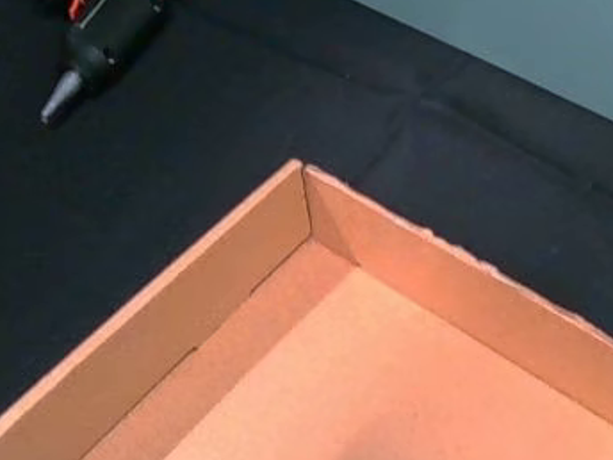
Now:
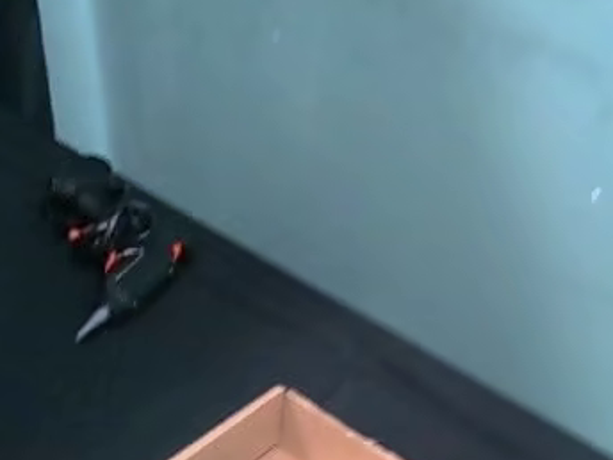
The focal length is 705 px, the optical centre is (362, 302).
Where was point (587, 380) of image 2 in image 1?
out of view
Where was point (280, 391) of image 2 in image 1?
[295, 168]
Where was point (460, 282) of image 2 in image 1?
out of view
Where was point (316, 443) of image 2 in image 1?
[358, 232]
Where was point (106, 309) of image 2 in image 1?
[75, 73]
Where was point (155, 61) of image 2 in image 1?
out of view
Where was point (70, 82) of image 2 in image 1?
out of view
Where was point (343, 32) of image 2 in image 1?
out of view
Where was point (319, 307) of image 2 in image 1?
[363, 31]
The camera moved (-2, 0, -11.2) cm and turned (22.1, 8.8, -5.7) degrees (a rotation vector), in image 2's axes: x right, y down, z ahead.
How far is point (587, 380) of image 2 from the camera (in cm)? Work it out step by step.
Match in image 1: out of view, so can't triangulate
Depth by eye: about 71.4 cm
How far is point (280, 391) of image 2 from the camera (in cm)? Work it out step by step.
Match in image 1: (295, 168)
Lens distortion: small
Corrected for the turn = (295, 168) rotated by (-22.1, -8.8, 5.7) degrees = (182, 432)
Disparity in x = 182 - 280 = -98 px
Pixels from centre = 182 - 362 = -180 px
Depth = (focal length * move right - pixels from centre * move ahead) / disparity = (705 * (-2) - (-180) * (-11.2)) / (-98) = (-1410 - 2016) / (-98) = -3426 / (-98) = 35.0 cm
